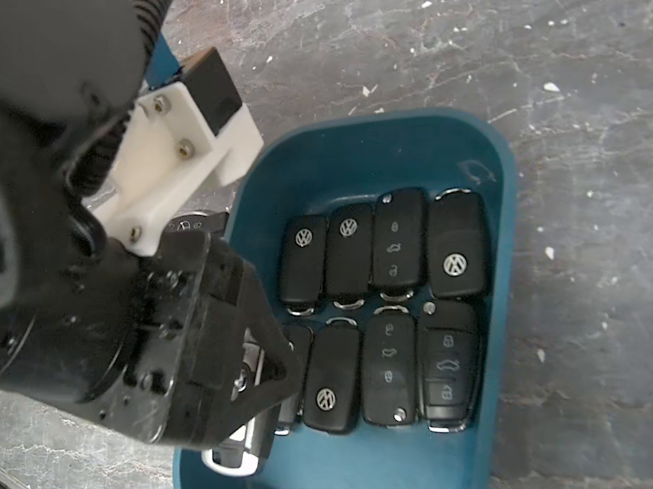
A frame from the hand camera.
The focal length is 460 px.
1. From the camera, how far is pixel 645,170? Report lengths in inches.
About 11.2 inches from the camera.
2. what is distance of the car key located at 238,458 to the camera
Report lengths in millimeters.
It's roughly 206 millimeters from the lens.
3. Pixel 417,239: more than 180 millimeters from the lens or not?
Yes.
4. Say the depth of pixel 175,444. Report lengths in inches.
It's about 5.1 inches away.
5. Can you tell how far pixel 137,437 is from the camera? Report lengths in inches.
Close to 5.1 inches.
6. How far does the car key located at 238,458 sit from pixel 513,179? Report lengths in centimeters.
I'd say 18.2 centimeters.
